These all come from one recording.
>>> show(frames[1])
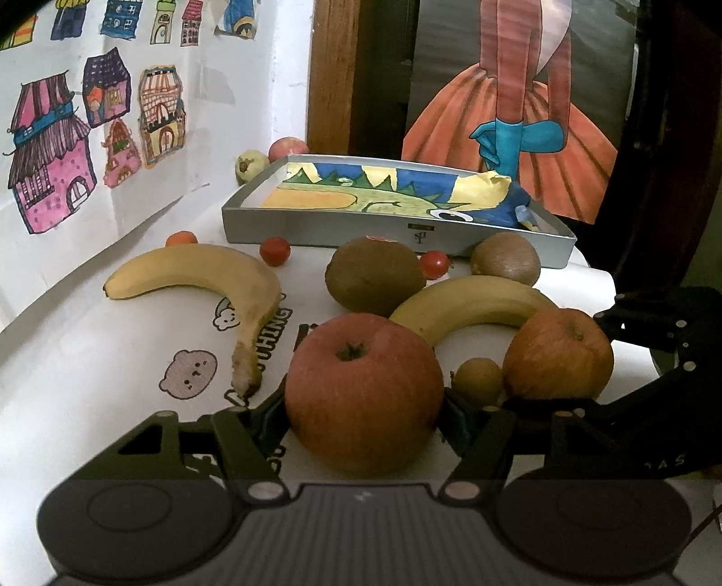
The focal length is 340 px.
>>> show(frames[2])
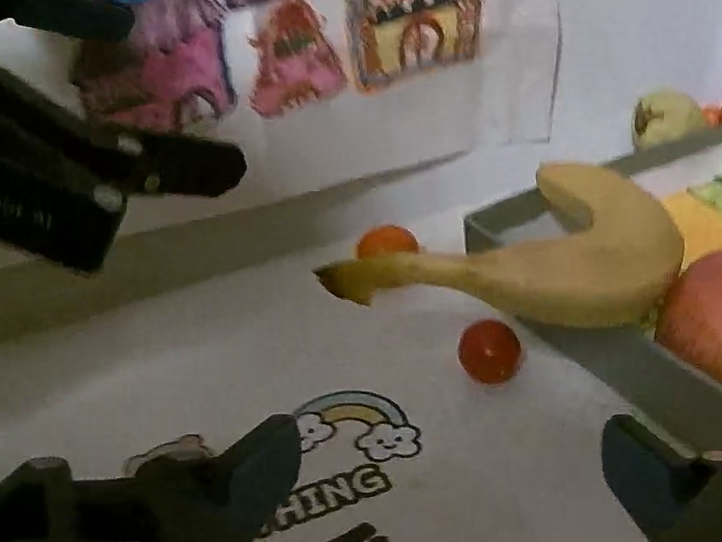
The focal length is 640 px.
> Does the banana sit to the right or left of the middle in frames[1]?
Left.
